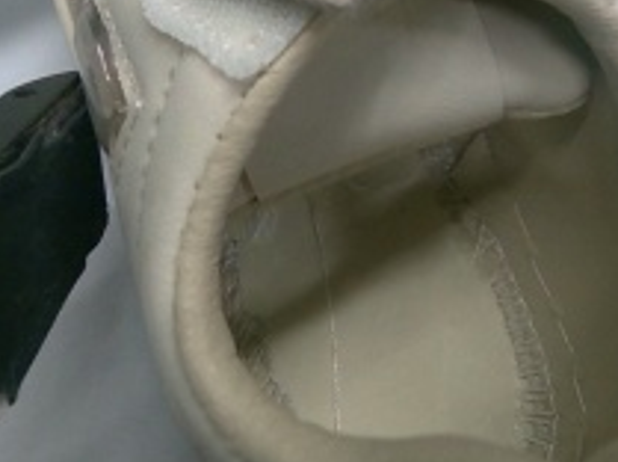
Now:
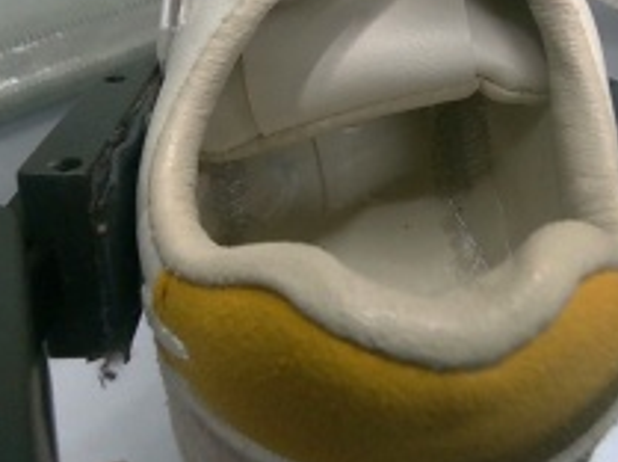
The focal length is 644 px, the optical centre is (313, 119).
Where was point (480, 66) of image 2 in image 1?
moved
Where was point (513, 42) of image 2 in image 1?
moved
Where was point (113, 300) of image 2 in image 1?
on the gripper
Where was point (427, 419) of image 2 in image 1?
out of view
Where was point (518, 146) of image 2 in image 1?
on the gripper
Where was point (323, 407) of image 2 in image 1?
out of view
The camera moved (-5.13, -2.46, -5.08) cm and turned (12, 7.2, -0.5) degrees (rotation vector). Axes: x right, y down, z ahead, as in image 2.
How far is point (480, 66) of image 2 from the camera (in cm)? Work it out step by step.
Same point in image 1: it moved, so can't triangulate
Depth by eye ≈ 8.2 cm
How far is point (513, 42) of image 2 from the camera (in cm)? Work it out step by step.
Same point in image 1: it moved, so can't triangulate
Depth by eye ≈ 8.3 cm
